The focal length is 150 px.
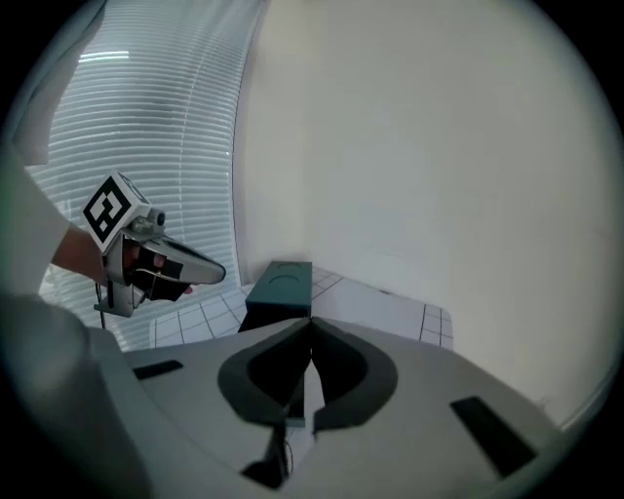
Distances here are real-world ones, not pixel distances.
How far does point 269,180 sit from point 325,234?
0.953 feet

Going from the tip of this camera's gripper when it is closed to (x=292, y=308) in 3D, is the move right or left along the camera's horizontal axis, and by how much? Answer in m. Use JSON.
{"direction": "left", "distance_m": 0.035}

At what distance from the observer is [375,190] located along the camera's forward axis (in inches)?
16.37

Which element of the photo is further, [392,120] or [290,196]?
[290,196]

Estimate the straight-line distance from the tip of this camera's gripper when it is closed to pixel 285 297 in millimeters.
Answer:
224

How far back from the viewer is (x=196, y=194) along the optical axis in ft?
1.16

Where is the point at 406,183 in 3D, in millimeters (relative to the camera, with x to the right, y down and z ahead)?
(262, -179, 354)

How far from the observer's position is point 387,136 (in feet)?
1.15

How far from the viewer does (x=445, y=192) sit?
0.29 m

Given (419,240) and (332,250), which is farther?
(332,250)

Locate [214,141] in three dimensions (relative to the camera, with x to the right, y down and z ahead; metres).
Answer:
(-0.305, -0.327, 0.347)

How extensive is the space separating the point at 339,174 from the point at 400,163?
20.4cm

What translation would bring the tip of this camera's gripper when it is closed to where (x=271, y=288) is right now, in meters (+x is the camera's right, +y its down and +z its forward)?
(-0.095, 0.049, 0.242)

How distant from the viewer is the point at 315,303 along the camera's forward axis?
39.9cm

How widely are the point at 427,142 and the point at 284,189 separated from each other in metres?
0.50

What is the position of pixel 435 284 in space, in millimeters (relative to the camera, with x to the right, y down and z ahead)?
(350, 105, 344)

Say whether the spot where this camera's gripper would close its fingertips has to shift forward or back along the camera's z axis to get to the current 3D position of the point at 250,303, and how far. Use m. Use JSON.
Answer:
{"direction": "forward", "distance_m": 0.191}

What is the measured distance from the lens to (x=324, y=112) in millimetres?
457

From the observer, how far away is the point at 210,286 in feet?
1.40

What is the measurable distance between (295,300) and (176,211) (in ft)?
1.33

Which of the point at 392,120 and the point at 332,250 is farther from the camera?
the point at 332,250

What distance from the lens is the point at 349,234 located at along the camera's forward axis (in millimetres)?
507

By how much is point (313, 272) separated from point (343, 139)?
50.6 centimetres

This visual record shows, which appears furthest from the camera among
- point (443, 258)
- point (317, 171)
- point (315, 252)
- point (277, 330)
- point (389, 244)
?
point (315, 252)

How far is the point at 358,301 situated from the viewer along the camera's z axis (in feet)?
1.32

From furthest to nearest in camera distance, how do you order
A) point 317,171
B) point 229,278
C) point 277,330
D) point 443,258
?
1. point 317,171
2. point 229,278
3. point 443,258
4. point 277,330

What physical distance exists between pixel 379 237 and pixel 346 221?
12.7 cm
